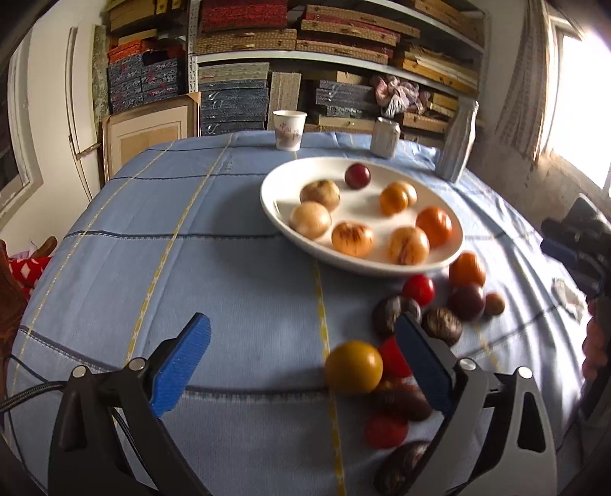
Comparing how far the yellow fruit located at x=353, y=367 and the spot at x=414, y=75 are from the camera, the farther is the spot at x=414, y=75.
The distance from the camera to the spot at x=150, y=361 is 2.6 inches.
The range from the camera to the spot at x=170, y=185 is 13.1 inches.
Of the spot at x=453, y=365 and the spot at x=413, y=100, the more distant from the viewpoint is the spot at x=413, y=100.
The distance between the camera and the spot at x=147, y=329 comes out to 6.2 inches.
The camera is separated from the spot at x=425, y=115 by 43.9 inches.
